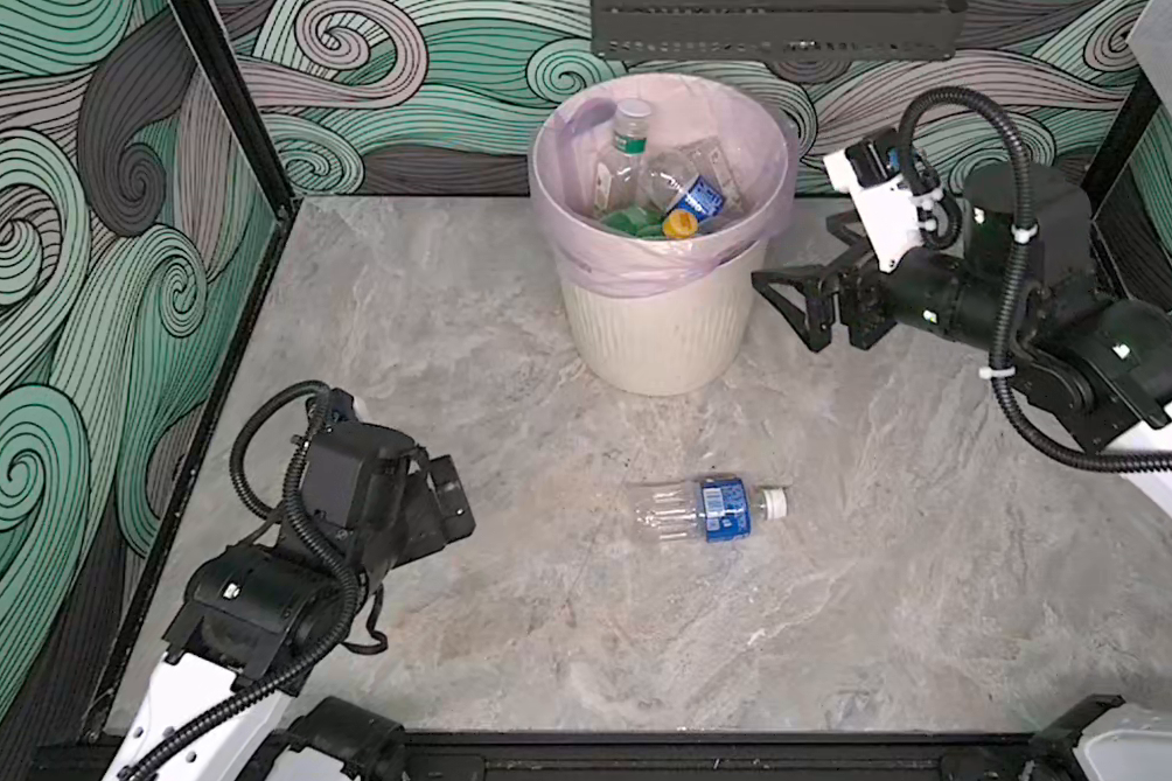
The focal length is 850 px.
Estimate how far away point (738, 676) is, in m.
0.822
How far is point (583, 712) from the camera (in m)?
0.803
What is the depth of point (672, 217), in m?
0.801
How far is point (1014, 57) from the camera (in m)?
1.104
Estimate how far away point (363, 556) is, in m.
0.561
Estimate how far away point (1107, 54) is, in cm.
109.4
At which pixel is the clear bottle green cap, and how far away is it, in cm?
(626, 186), 97.1 cm
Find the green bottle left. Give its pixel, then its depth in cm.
(639, 222), 92.1 cm
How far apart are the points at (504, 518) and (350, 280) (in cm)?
41.7
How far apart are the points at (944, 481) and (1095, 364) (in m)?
0.523
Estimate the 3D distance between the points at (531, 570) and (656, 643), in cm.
14.9
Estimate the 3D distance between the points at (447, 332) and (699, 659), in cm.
50.2
